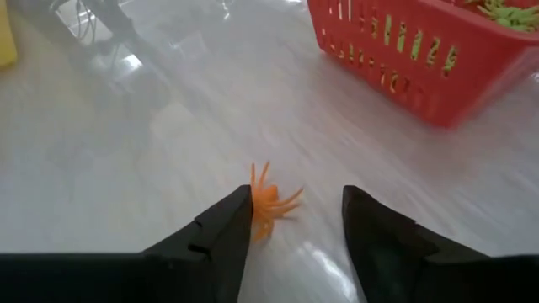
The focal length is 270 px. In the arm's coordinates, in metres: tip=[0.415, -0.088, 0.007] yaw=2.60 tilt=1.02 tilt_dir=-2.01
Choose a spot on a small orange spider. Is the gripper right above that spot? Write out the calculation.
Small orange spider: at (269, 201)
Where the gripper would land: (302, 204)
Gap right in the image ≈ -0.013 m
Gap up in the image ≈ 0.003 m
Image right, in the arm's axes = (cos(yaw), sin(yaw)) = (cos(2.60), sin(2.60)) = (-0.857, 0.516)
Image up, in the arm's axes = (-sin(yaw), cos(yaw)) = (-0.516, -0.857)
Move = gap right * image right + gap up * image up = -0.013 * (-0.857, 0.516) + 0.003 * (-0.516, -0.857) = (0.010, -0.009) m
Target = tip + move = (0.415, -0.088) + (0.010, -0.009) = (0.425, -0.097) m
Length of the move = sqrt(0.010^2 + (-0.009)^2) = 0.013 m
Lined up (within 0.02 m)? 0.013 < 0.02, so yes
